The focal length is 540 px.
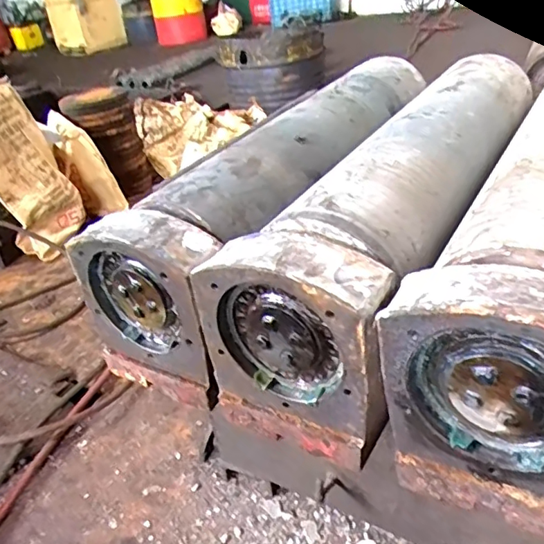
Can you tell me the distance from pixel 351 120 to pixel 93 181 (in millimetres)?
1616

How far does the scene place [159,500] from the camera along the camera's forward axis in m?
0.938

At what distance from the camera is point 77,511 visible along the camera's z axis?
3.053 feet

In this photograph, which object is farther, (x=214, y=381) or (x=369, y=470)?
(x=369, y=470)

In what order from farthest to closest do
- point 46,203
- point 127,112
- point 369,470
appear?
point 127,112 > point 46,203 > point 369,470

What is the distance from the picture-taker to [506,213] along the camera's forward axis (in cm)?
42.9

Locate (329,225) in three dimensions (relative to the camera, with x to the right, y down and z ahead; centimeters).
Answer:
(4.9, -3.9, 46.2)

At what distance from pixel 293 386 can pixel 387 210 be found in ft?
0.593

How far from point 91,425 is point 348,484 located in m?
0.550

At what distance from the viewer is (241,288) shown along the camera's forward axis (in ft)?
1.499

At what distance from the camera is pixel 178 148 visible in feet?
8.333

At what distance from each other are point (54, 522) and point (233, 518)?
0.306 meters

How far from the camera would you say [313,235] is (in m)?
0.458

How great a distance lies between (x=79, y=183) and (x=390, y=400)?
1969mm

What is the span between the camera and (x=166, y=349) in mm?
555

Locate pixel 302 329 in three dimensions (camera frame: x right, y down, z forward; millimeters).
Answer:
(25, 46, 438)

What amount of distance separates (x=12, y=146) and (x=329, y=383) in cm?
167.2

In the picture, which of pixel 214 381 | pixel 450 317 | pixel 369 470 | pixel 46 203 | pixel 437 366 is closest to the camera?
pixel 450 317

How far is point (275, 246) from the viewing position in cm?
44.8

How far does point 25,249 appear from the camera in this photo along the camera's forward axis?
5.543 ft

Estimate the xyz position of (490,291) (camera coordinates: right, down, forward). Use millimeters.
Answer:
(143, 13, 354)

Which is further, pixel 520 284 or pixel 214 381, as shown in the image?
pixel 214 381

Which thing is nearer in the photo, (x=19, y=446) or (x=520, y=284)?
(x=520, y=284)
